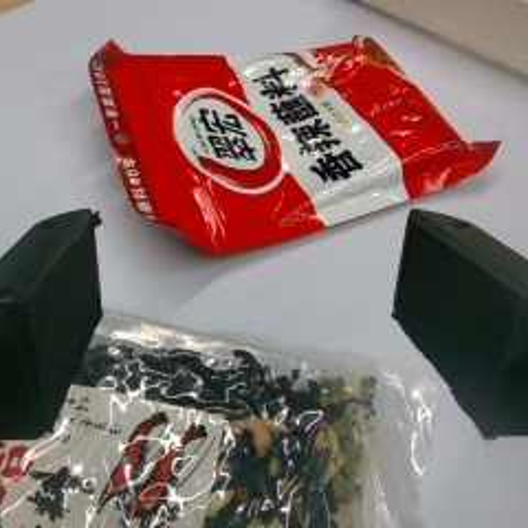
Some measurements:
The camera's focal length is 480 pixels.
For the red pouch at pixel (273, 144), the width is 205 millimetres.
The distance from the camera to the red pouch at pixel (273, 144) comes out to 294 millimetres.
